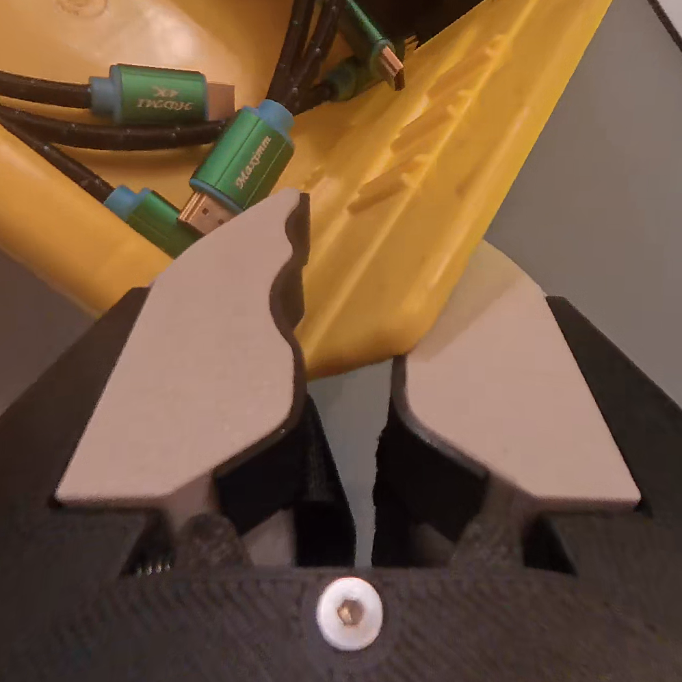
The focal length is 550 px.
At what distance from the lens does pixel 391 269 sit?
0.098 metres

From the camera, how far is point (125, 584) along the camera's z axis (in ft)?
0.190

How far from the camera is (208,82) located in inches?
6.14

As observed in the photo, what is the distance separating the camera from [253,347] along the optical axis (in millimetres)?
85

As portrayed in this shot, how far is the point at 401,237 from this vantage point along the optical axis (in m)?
0.102

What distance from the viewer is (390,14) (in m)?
0.174

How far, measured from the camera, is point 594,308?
24.9cm

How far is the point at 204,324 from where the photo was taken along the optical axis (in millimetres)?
89
